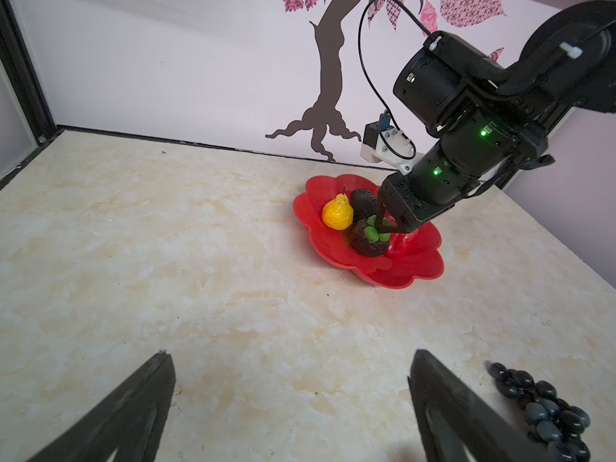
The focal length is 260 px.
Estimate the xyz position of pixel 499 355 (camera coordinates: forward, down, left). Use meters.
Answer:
(0.384, 0.160, -0.261)

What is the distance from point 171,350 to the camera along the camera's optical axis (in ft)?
0.881

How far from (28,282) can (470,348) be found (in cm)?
55.7

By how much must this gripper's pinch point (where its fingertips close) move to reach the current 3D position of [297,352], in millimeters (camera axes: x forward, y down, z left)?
(209, 85, 6)

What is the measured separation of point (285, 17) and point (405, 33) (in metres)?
0.261

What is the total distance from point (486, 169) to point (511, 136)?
3.4 cm

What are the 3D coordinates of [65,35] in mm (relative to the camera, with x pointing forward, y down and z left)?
(412, -324, 431)

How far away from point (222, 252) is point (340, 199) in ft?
0.683

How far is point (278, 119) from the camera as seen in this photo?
1.968 feet

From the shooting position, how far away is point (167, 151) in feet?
1.665

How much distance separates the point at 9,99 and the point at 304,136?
568 mm

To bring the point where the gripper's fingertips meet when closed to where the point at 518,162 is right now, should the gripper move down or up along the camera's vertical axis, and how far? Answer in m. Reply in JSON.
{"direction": "up", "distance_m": 0.107}

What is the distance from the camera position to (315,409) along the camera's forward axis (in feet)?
0.893

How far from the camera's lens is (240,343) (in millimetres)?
294

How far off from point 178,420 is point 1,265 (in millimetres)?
272

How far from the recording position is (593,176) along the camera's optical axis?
66.8 centimetres

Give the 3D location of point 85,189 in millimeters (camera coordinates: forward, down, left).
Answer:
(383, -61, 356)

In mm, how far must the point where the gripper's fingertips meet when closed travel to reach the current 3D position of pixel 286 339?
230

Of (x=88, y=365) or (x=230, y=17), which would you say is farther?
(x=230, y=17)

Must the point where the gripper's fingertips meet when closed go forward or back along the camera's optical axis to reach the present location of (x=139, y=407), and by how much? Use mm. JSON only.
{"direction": "back", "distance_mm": 22}

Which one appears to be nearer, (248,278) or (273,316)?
(273,316)

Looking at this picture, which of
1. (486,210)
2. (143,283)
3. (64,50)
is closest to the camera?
(143,283)

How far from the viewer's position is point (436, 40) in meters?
0.250

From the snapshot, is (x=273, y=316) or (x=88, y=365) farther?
(x=273, y=316)

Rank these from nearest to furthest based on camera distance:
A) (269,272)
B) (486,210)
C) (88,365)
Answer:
(88,365), (269,272), (486,210)

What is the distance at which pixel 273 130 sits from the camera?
614 mm

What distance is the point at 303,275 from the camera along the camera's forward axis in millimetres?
385
